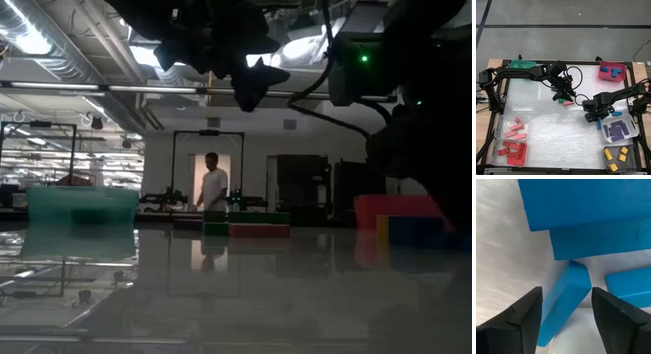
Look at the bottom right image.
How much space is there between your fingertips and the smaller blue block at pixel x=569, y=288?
1.5 cm
